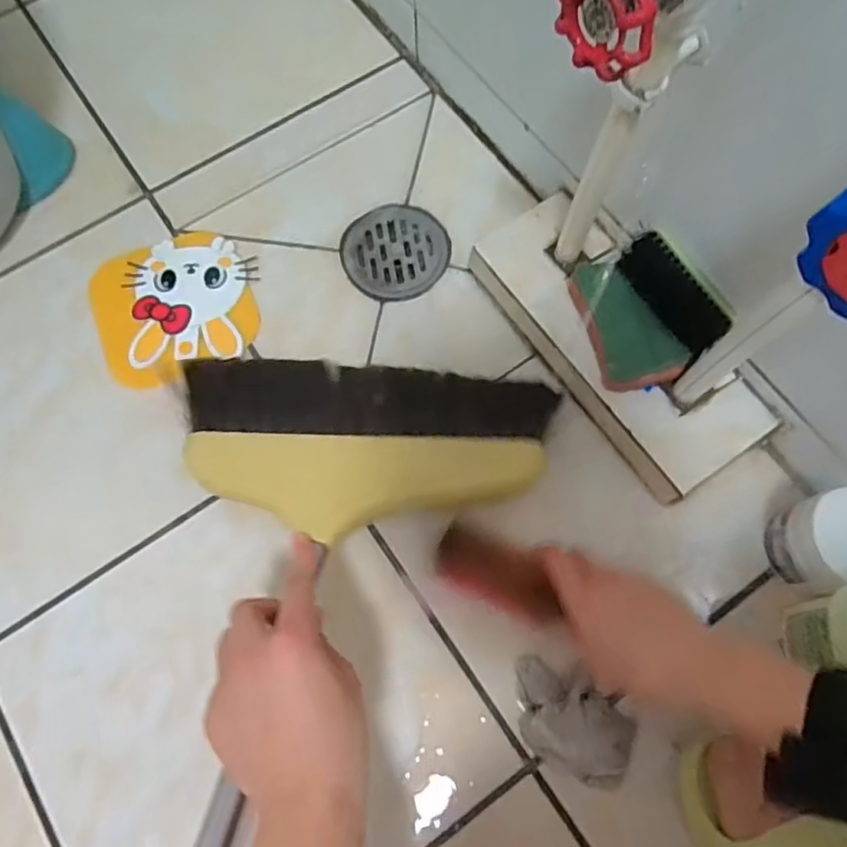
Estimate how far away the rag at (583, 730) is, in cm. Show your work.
Edges: (514, 667), (636, 735)
Physical size ≈ 9.9 cm
Size in pixels = √((636 − 514)² + (735 − 667)²) = 140 px
Focal length ≈ 610 px
Distance from the camera = focal length × physical size ÷ size in pixels = 610 × 9.9 ÷ 140 = 43.1 cm
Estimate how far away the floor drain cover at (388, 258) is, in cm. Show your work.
Edges: (338, 253), (452, 253)
Physical size ≈ 10.7 cm
Size in pixels = 452 − 338 = 114 px
Distance from the camera = focal length × physical size ÷ size in pixels = 610 × 10.7 ÷ 114 = 57.3 cm
